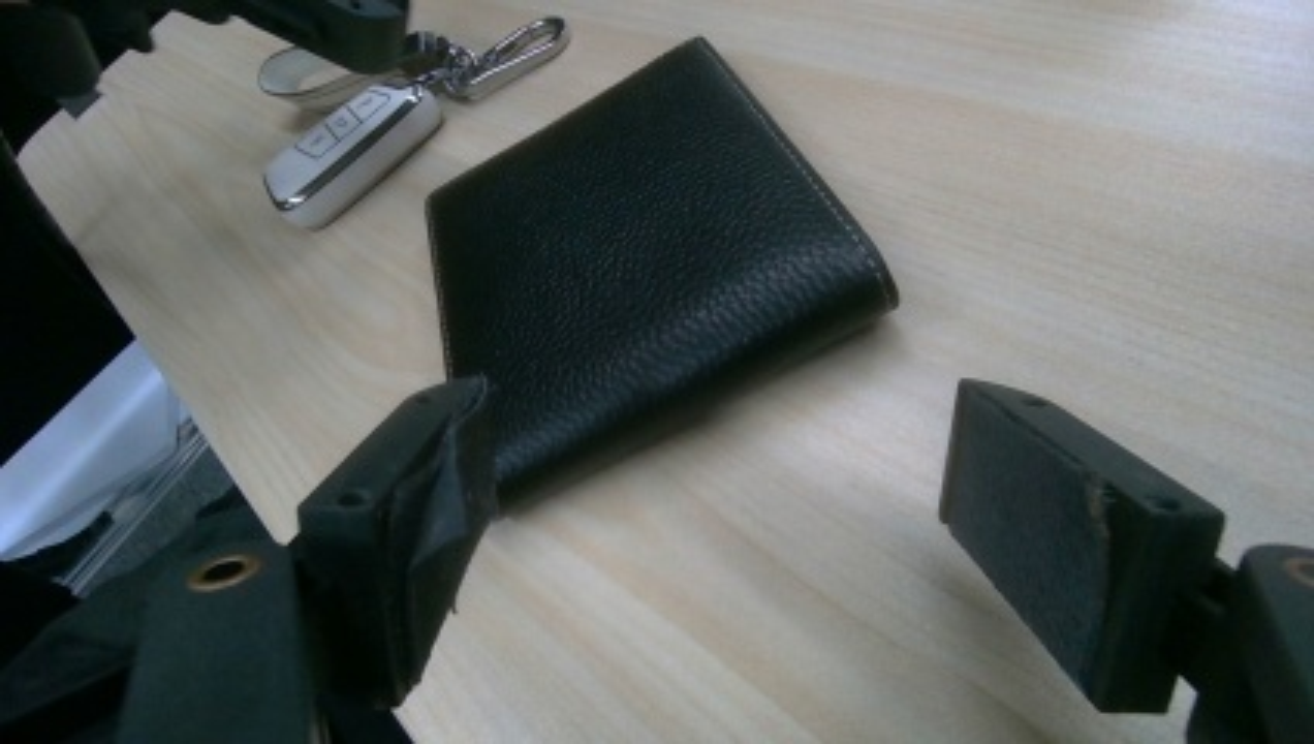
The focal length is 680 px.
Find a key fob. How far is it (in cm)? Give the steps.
Pixel: (320, 175)
Endpoints: (280, 207), (425, 91)
Apparent span = √((425 − 280)² + (207 − 91)²) = 186 px
Physical span ≈ 6.4 cm
Distance = focal length × physical span ÷ apparent span = 680 × 6.4 ÷ 186 = 23.4 cm
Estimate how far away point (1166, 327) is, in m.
0.125
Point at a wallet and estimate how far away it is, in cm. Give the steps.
Pixel: (658, 261)
Endpoints: (446, 363), (808, 166)
Apparent span = √((808 − 446)² + (363 − 166)²) = 412 px
Physical span ≈ 9.8 cm
Distance = focal length × physical span ÷ apparent span = 680 × 9.8 ÷ 412 = 16.2 cm
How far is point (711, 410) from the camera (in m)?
0.151
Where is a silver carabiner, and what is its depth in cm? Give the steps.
Pixel: (534, 41)
Endpoints: (443, 83), (569, 37)
Apparent span = √((569 − 443)² + (83 − 37)²) = 134 px
Physical span ≈ 4.8 cm
Distance = focal length × physical span ÷ apparent span = 680 × 4.8 ÷ 134 = 24.4 cm
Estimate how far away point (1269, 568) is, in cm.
5.8
